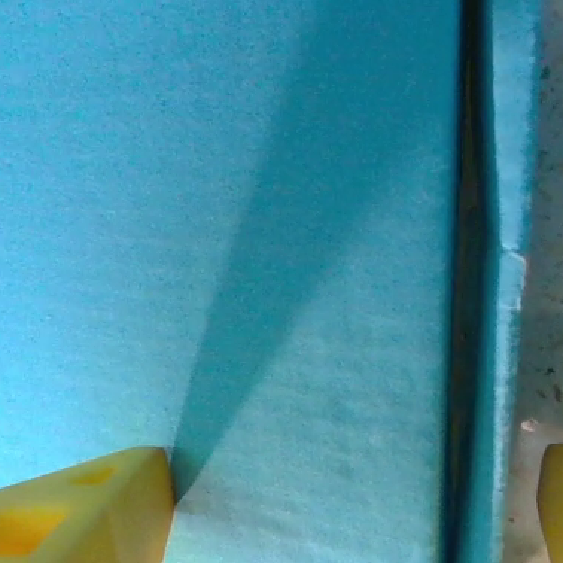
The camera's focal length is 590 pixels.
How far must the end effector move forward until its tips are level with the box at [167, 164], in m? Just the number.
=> 0.023
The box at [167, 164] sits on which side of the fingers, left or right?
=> left
